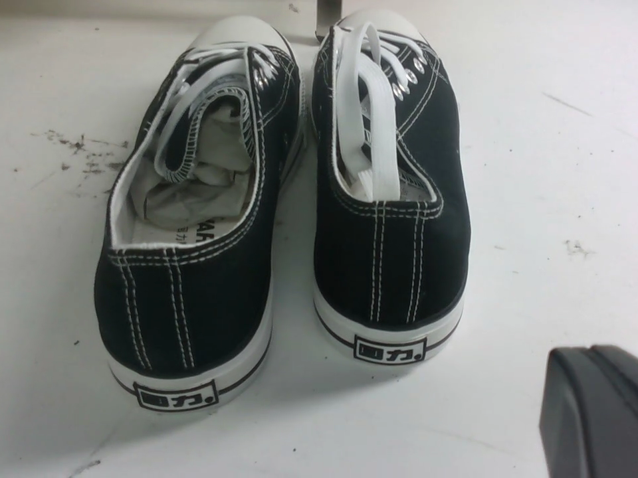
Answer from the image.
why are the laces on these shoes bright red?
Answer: they aren't red, the laces are white.
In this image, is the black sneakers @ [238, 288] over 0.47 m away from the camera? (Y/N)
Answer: N
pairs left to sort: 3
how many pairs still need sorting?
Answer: there are 3 pairs left to sort.
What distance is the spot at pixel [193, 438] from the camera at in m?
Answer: 0.241 m
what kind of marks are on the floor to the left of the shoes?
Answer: dark smudges and scuffs
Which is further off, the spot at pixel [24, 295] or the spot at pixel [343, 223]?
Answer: the spot at pixel [24, 295]
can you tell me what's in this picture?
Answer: a pair of black canvas sneakers with white soles and laces sits on a white surface, seen from behind, with part of a dark object at the lower right.
